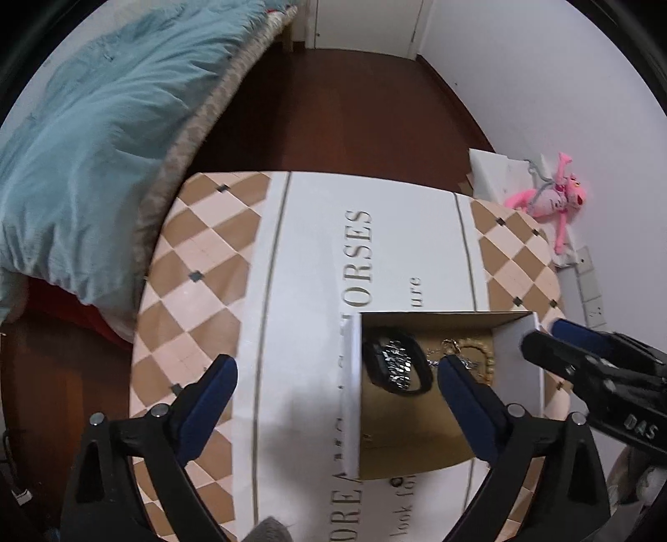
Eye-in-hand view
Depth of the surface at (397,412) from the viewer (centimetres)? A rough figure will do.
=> 22
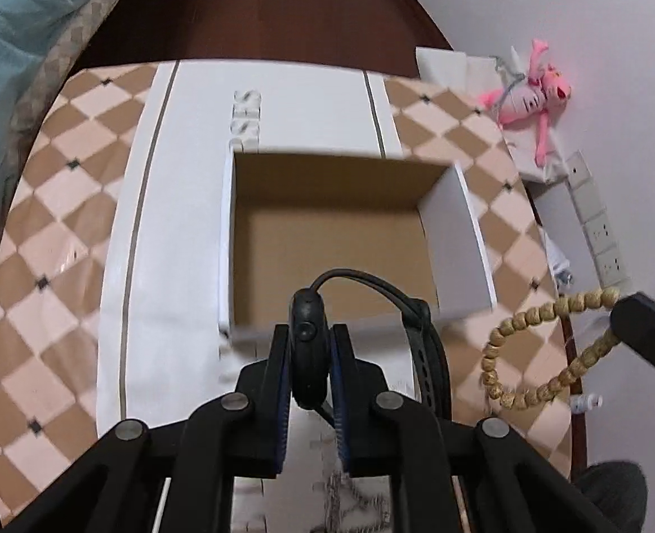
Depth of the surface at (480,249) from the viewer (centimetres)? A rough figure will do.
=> 23
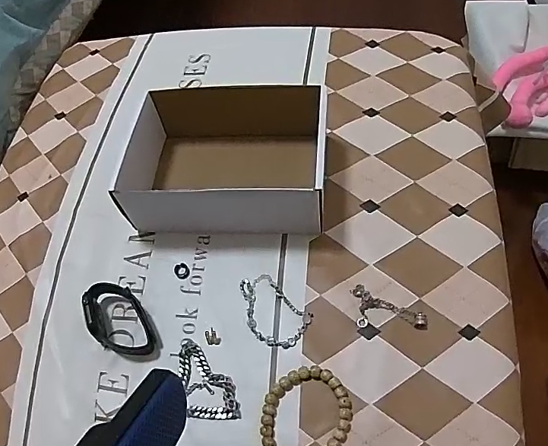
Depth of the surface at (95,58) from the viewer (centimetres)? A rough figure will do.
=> 60
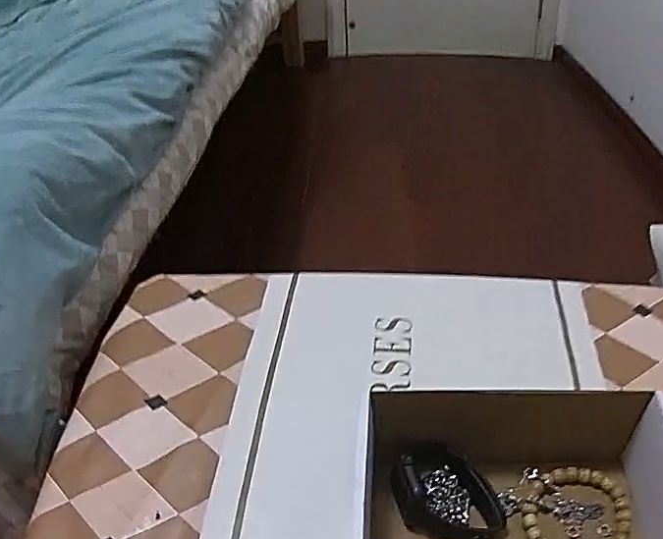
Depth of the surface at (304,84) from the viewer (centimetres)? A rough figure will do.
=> 218
